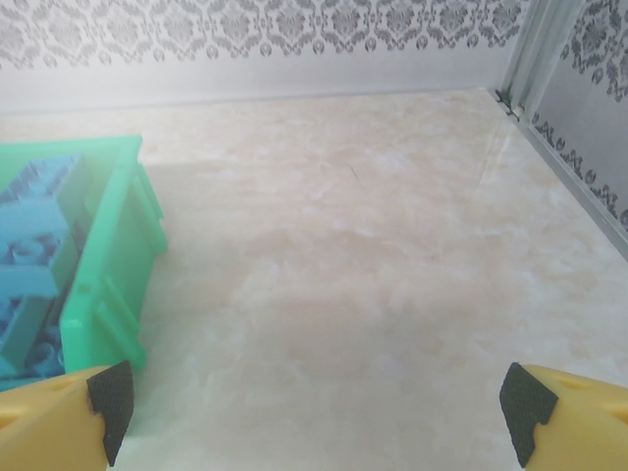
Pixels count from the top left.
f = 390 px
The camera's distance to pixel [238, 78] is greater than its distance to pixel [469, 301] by 8 in.
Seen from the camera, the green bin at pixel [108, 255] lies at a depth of 7 in.
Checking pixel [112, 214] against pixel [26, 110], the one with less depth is pixel [112, 214].
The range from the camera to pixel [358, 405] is 8 in.
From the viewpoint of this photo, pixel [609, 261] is 11 in away.
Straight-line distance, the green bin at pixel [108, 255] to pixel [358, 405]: 6 in.
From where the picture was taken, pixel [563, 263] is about 11 in away.
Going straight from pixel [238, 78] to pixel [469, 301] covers 14 in.
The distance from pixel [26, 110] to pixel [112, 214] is 15 in.
